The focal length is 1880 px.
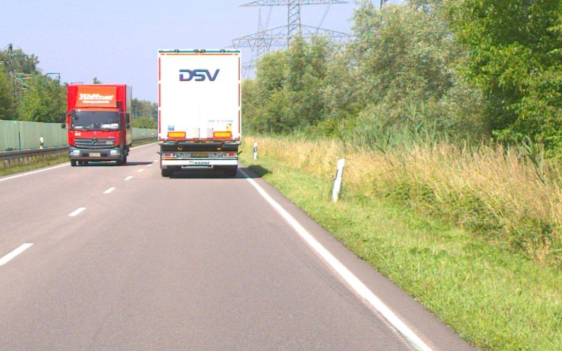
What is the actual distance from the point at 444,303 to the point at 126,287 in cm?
360

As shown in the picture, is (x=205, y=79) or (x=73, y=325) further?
(x=205, y=79)

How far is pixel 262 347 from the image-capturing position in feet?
43.6

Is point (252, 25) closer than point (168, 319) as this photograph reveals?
No

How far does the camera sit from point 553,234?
850 inches

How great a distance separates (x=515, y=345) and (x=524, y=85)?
27665 mm

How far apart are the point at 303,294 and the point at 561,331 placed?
4.33 meters

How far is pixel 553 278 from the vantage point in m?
18.9

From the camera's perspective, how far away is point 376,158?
45.0m

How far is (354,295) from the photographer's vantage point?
17414 millimetres

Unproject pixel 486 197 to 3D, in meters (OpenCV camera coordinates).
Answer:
(2.93, 0.32, 26.85)

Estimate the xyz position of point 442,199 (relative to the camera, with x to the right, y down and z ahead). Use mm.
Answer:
(2877, 414, 33386)

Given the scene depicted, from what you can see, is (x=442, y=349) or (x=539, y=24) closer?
(x=442, y=349)

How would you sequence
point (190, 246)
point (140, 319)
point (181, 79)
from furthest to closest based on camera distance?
point (181, 79), point (190, 246), point (140, 319)

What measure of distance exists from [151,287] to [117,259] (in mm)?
3685

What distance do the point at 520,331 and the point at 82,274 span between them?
721 cm

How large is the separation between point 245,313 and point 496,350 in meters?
3.03

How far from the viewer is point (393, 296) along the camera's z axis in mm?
17394

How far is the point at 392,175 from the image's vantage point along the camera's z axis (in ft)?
139

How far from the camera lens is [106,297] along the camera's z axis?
17.0 m

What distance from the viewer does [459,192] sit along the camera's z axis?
1228 inches

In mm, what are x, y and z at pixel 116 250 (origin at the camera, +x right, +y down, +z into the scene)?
(-2079, 938, 23692)

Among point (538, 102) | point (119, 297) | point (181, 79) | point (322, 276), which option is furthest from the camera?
point (181, 79)
